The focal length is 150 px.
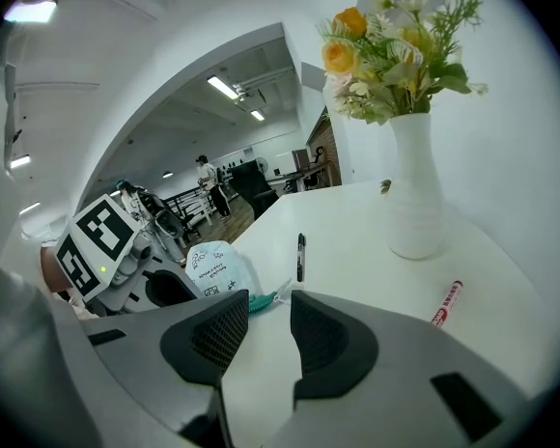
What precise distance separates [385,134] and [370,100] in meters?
0.79

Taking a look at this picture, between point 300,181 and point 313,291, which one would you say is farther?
point 300,181

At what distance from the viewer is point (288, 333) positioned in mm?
150

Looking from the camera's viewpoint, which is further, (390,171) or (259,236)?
(390,171)

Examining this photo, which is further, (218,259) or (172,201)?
(172,201)

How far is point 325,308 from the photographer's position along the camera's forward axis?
0.242 ft

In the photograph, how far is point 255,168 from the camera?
1.73m

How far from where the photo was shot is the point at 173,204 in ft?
10.61

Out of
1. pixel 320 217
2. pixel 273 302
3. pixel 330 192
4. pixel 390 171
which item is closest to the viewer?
pixel 273 302

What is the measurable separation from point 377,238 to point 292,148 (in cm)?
500.2

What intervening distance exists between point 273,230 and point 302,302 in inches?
13.08

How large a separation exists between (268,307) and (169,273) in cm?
14.6

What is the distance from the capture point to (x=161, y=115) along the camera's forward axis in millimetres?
2291

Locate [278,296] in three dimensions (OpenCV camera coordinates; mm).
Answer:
(-1, 103, 194)

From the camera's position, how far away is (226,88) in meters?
2.21

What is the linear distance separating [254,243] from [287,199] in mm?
377

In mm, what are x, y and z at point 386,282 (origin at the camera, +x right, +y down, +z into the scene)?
(147, 80, 170)

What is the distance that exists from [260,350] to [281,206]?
0.54m

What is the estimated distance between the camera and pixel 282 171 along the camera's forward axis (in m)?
1.82

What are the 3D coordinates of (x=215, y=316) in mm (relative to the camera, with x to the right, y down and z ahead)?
(-32, 48, 64)

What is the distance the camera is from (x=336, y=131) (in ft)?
3.57

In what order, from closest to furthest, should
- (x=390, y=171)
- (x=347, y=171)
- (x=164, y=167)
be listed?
(x=390, y=171), (x=347, y=171), (x=164, y=167)

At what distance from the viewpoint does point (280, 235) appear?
1.245 feet
